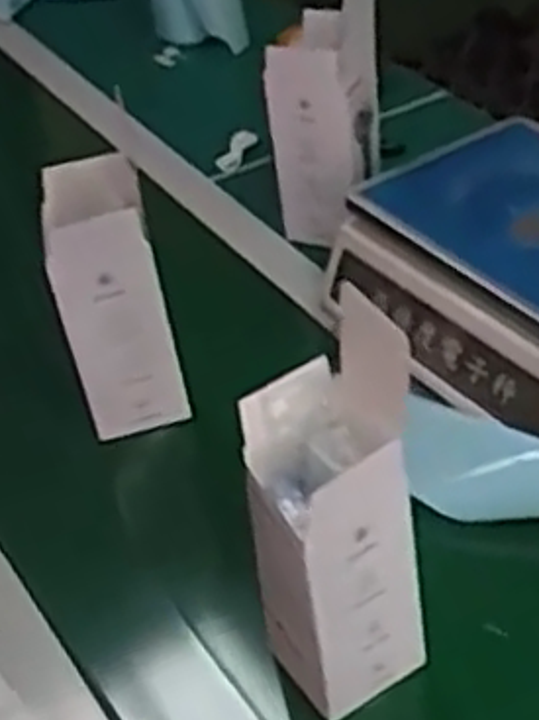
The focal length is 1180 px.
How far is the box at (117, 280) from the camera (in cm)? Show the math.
Endpoints: (76, 159), (139, 432)
True span ≈ 20.5 cm
Span in the image = √((139 − 76)² + (432 − 159)²) = 280 px
Distance from the camera = focal length × true span ÷ span in the image = 1180 × 20.5 ÷ 280 = 86.4 cm
